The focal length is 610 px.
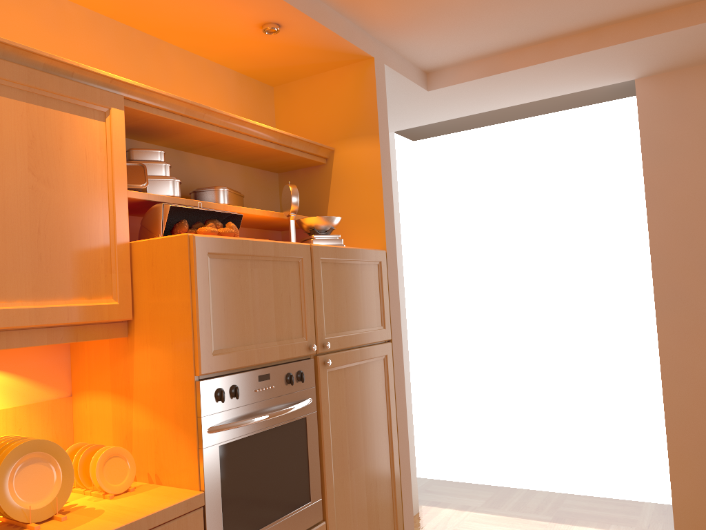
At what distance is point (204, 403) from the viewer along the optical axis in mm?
1774

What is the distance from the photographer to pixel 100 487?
1.75m

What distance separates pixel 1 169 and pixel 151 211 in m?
0.47

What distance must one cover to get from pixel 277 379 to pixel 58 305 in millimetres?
728

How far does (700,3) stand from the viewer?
8.88 feet

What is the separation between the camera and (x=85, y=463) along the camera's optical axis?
1791 mm

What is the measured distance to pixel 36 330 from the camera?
1.67m

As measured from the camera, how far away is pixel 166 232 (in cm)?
211

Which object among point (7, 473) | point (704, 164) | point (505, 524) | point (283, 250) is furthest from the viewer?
point (505, 524)

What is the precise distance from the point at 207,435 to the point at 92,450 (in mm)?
360

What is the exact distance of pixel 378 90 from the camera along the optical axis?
2869 millimetres

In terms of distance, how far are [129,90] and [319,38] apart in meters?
0.96

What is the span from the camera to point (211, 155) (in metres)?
2.69

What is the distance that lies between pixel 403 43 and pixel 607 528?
10.1 feet

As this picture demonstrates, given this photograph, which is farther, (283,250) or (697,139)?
(697,139)

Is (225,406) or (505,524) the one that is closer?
(225,406)

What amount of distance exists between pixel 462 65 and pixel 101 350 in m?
2.34

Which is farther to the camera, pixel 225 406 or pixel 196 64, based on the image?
pixel 196 64

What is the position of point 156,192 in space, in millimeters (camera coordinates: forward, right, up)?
(2177, -701, 256)

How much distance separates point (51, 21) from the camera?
2.11 m

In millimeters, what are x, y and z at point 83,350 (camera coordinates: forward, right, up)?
(2037, -897, -286)

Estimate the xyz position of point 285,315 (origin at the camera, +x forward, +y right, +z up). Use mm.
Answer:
(2142, -238, -175)

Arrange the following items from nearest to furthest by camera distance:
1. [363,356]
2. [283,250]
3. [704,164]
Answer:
[283,250] < [363,356] < [704,164]
